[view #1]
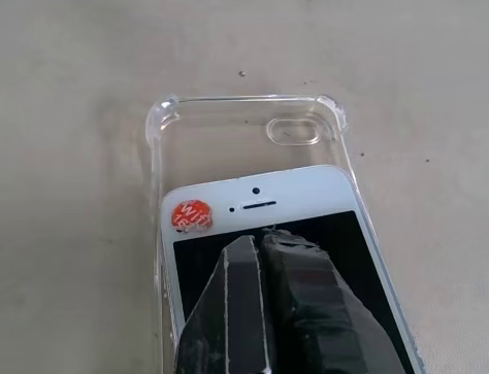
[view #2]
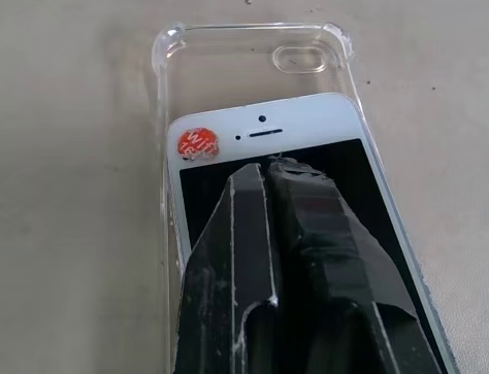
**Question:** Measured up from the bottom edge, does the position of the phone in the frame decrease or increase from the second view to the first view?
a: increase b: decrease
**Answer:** b

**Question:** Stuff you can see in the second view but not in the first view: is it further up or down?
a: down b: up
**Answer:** a

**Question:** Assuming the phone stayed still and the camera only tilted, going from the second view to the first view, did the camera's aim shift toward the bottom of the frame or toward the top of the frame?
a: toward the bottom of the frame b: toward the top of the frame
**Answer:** b

